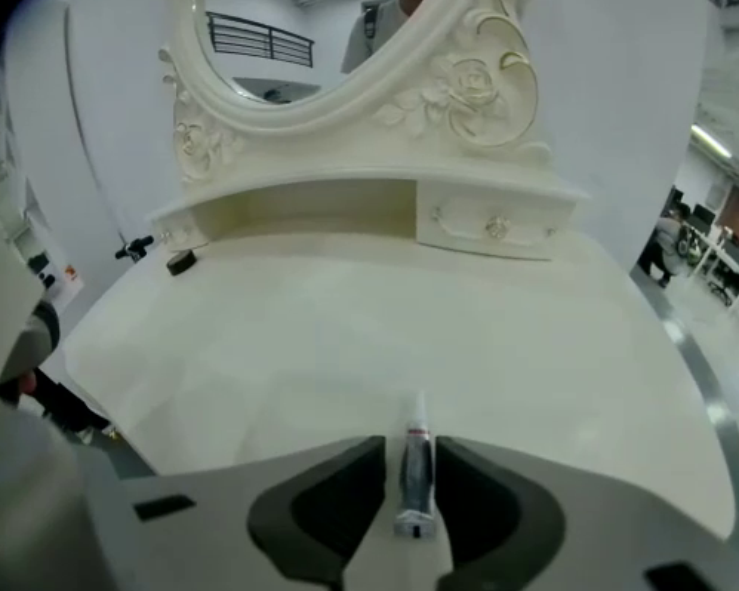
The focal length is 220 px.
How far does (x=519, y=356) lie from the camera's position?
0.432 ft

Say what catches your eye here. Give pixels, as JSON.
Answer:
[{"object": "clear cap", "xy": [416, 408]}]

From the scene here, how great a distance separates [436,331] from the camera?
0.162m

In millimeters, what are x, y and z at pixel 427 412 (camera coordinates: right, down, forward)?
(32, 67, 114)

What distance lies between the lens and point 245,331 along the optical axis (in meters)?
0.193

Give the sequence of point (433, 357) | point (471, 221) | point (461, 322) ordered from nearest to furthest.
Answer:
point (433, 357) < point (461, 322) < point (471, 221)

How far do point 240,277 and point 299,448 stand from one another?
0.743 ft

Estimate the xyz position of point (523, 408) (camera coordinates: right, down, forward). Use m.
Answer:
(0.091, 0.067, 0.103)

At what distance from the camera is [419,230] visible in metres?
0.258

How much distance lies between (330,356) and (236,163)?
44.2 centimetres

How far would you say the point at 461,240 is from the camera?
23.7 cm

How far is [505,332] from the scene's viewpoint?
150 mm

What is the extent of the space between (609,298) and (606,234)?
0.242m

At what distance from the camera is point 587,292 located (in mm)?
171

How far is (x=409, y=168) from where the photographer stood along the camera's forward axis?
0.698ft

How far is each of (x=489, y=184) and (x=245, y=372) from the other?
0.262 meters

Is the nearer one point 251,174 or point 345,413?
point 345,413

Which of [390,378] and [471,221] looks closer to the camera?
[390,378]
